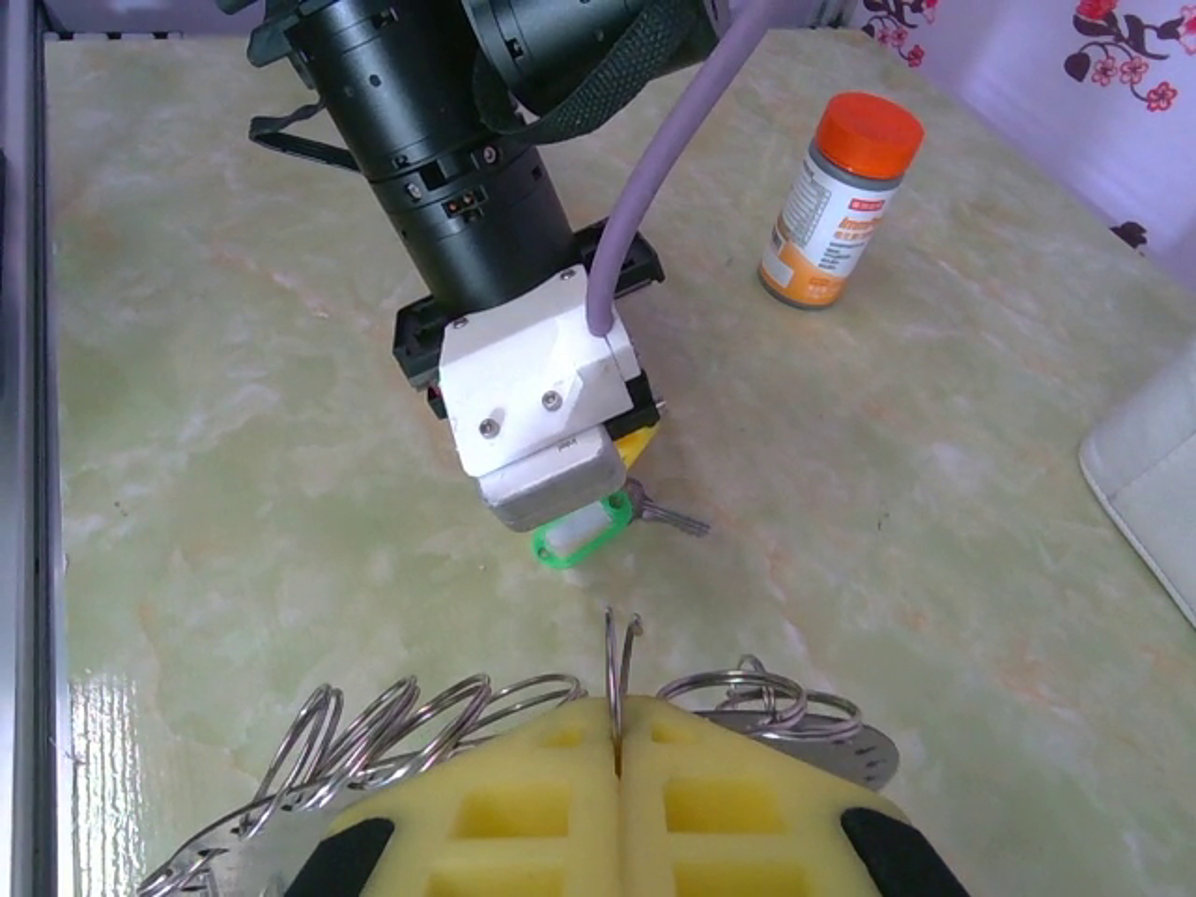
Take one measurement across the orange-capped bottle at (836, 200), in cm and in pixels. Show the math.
Physical size ≈ 4.9 cm
Edge pixels: (796, 180), (878, 221)
Apparent size = √((878 - 796)² + (221 - 180)²) = 92 px
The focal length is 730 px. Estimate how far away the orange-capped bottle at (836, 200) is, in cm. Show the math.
Depth = focal length · physical size / apparent size = 730 · 4.9 / 92 = 38.9 cm
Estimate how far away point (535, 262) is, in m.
0.226
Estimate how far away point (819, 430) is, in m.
0.377
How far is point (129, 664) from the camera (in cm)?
25.1
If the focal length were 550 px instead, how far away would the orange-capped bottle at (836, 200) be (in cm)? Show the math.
Depth = focal length · physical size / apparent size = 550 · 4.9 / 92 = 29.3 cm
